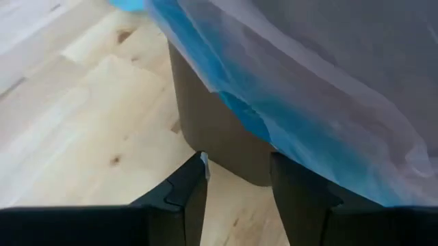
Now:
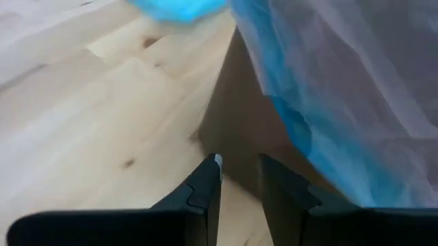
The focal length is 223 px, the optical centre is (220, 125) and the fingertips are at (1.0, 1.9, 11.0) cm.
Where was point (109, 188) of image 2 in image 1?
[101, 185]
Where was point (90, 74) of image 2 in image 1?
[69, 80]
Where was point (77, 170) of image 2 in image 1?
[70, 172]
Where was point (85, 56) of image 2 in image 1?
[61, 63]
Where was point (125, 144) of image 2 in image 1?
[112, 142]
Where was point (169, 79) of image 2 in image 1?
[147, 72]
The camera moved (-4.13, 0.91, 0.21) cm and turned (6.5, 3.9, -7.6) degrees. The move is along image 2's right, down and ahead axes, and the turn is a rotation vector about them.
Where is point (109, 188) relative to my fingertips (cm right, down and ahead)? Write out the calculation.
Same point in image 1: (101, 185)
Lens distortion: small
Without the rotation = (101, 185) rotated by (-6.5, -3.9, 7.6) degrees = (67, 197)
Shift in x = 67 - 109 = -42 px
Pixels from centre = 67 - 220 = -153 px
Depth = (focal length * move right - pixels from centre * move ahead) / shift = (223 * (-4.13) - (-153) * 0.21) / (-42) = (-920.99 - (-32.13)) / (-42) = -888.86 / (-42) = 21.2 cm
Right of the camera ~ -10.7 cm
Down from the camera ~ 6.1 cm
From the fingertips = (right, down, depth) - fingertips = (-10.7, 6.1, 21.2) - (1.0, 1.9, 11.0) = (-11.7, 4.2, 10.2) cm
Would the fingertips close on that exact spot? no
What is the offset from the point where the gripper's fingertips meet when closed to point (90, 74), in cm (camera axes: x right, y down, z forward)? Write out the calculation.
Same point in image 1: (69, 80)
Lens distortion: small
Without the rotation = (69, 80) rotated by (-6.5, -3.9, 7.6) degrees = (55, 83)
Shift in x = 55 - 90 = -35 px
Pixels from centre = 55 - 220 = -165 px
Depth = (focal length * move right - pixels from centre * move ahead) / shift = (223 * (-4.13) - (-165) * 0.21) / (-35) = (-920.99 - (-34.65)) / (-35) = -886.34 / (-35) = 25.3 cm
Right of the camera ~ -15.0 cm
Down from the camera ~ -5.8 cm
From the fingertips = (right, down, depth) - fingertips = (-15.0, -5.8, 25.3) - (1.0, 1.9, 11.0) = (-16.0, -7.7, 14.3) cm
Would the fingertips close on that exact spot? no
